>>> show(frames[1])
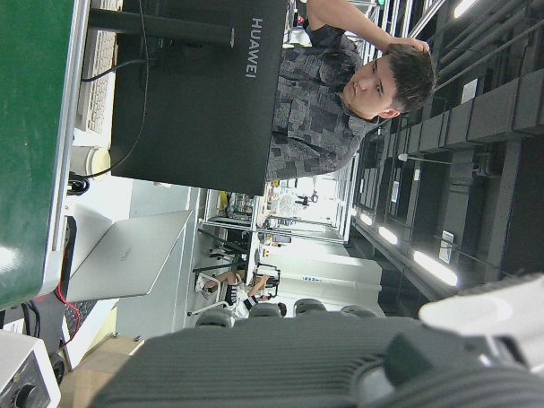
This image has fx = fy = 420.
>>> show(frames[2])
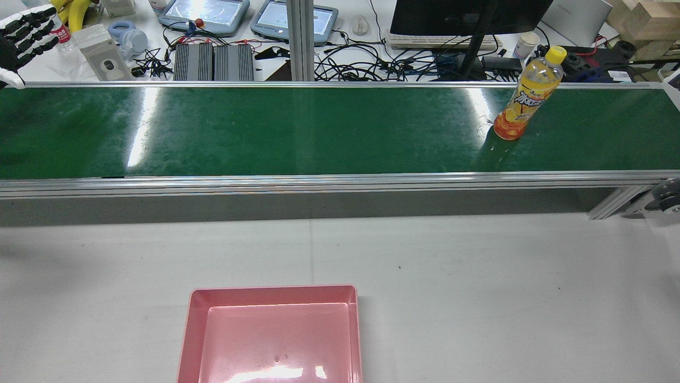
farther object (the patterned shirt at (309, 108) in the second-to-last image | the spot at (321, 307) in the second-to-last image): patterned shirt at (309, 108) in the second-to-last image
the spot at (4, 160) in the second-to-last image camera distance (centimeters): 29.3
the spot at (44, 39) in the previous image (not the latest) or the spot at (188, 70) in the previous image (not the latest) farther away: spot at (188, 70) in the previous image (not the latest)
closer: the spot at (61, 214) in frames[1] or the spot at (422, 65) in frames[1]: spot at (61, 214) in frames[1]
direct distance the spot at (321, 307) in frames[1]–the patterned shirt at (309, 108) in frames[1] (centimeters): 99.9
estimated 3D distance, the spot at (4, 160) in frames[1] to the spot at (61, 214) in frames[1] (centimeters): 9.4
